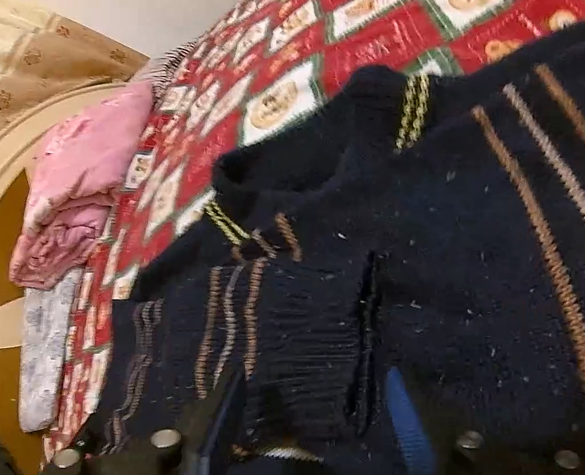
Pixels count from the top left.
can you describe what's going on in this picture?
a dark knit garment with tan, white and yellow stripes is laid out on a red patterned cover. some folded pink fabric sits off to the left, with a lighter grey piece below it. parts of a gripper poke in along the bottom edge.
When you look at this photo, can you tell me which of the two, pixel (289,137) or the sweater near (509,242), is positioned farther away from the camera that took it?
Pixel (289,137).
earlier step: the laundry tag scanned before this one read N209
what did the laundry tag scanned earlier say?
N209
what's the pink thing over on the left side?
a folded pink cloth
